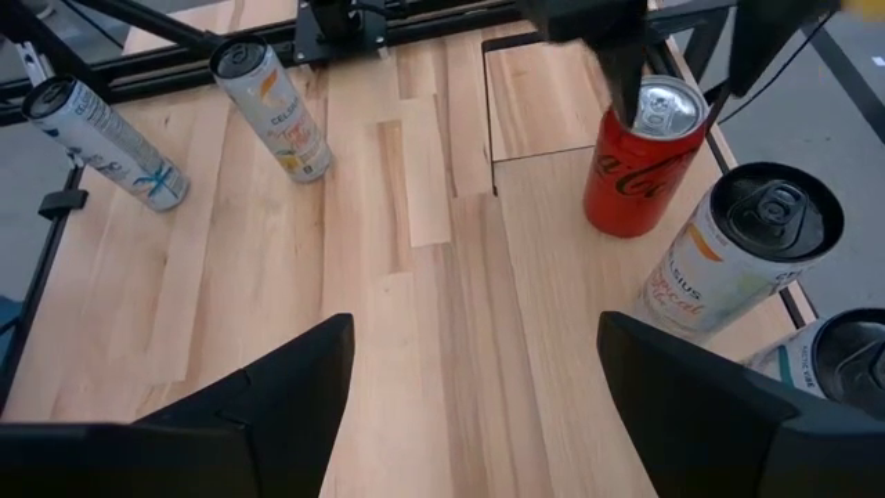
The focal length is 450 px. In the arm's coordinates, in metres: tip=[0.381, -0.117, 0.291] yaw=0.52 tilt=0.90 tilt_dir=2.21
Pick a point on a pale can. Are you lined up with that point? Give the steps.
Pale can: pixel (764, 227)
Where the gripper would land if it went straight down: (506, 456)
Gap right in the image ~ 0.131 m
Gap up in the image ~ 0.076 m
Image right, in the arm's axes = (cos(yaw), sin(yaw)) = (cos(0.52), sin(0.52)) = (0.868, 0.497)
Image up, in the arm's axes = (-sin(yaw), cos(yaw)) = (-0.497, 0.868)
Move = gap right * image right + gap up * image up = 0.131 * (0.868, 0.497) + 0.076 * (-0.497, 0.868) = (0.076, 0.131) m
Goal = tip + move = (0.381, -0.117) + (0.076, 0.131) = (0.457, 0.014) m
Length of the move = sqrt(0.076**2 + 0.131**2) = 0.151 m
Lined up (within 0.02 m)? 0.151 >= 0.02, so no
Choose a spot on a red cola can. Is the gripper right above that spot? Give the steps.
Red cola can: pixel (643, 154)
Where the gripper would land if it went straight down: (506, 456)
Gap right in the image ~ 0.103 m
Gap up in the image ~ 0.159 m
Image right, in the arm's axes = (cos(yaw), sin(yaw)) = (cos(0.52), sin(0.52)) = (0.868, 0.497)
Image up, in the arm's axes = (-sin(yaw), cos(yaw)) = (-0.497, 0.868)
Move = gap right * image right + gap up * image up = 0.103 * (0.868, 0.497) + 0.159 * (-0.497, 0.868) = (0.010, 0.189) m
Goal = tip + move = (0.381, -0.117) + (0.010, 0.189) = (0.391, 0.072) m
Length of the move = sqrt(0.010**2 + 0.189**2) = 0.189 m
Lined up (within 0.02 m)? 0.189 >= 0.02, so no
